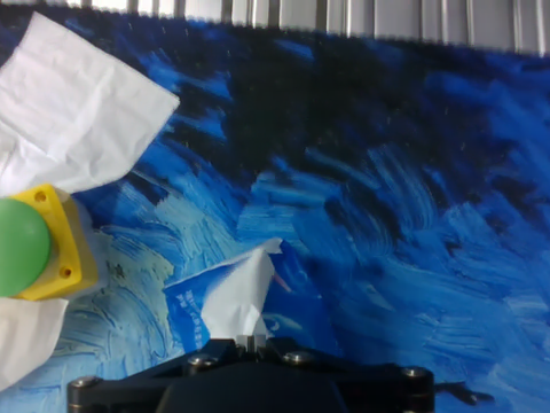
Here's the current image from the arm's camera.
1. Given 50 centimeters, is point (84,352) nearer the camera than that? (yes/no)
Yes
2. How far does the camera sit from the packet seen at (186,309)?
33.7 centimeters
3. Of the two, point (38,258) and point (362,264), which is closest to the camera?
Point (38,258)
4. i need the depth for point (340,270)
38.7 centimeters
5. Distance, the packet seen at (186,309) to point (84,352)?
9.5 centimeters
